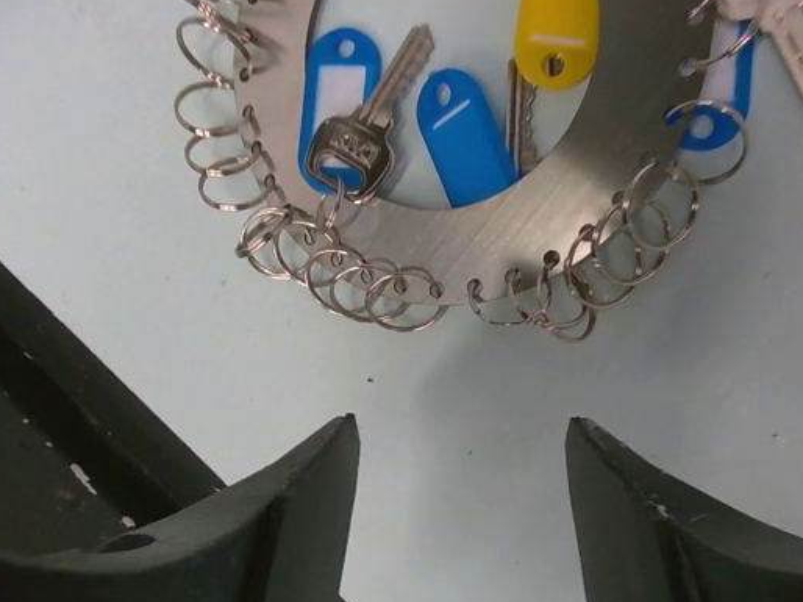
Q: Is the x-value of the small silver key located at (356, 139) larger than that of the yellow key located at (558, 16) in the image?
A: no
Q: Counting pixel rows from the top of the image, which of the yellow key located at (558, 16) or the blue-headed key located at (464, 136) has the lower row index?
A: the yellow key
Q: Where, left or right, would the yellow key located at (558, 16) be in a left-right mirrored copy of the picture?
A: left
